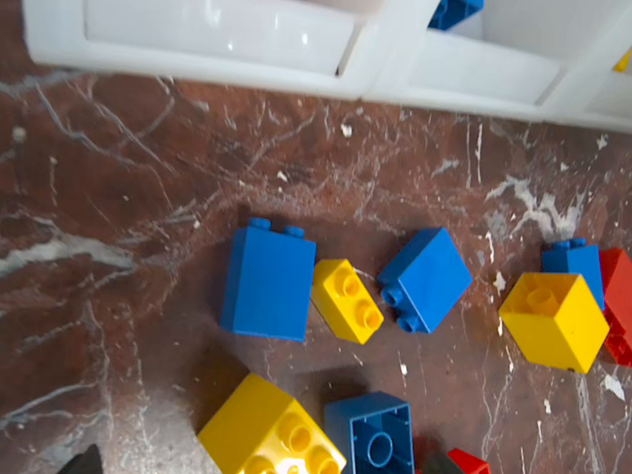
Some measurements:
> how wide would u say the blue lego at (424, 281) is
0.042 m
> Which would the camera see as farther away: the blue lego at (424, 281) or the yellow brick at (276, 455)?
The blue lego
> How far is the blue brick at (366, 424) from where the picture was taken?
0.179 m
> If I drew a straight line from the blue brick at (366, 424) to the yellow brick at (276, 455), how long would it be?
0.061 m
